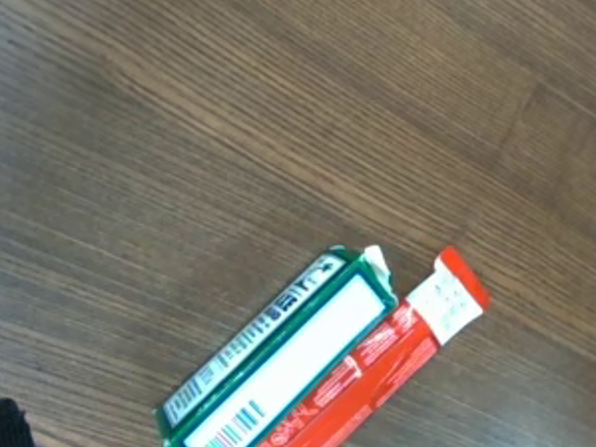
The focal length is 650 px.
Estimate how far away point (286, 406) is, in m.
0.229
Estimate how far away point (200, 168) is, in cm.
24.9
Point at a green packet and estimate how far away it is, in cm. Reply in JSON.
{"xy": [238, 396], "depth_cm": 22.1}
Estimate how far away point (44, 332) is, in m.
0.231
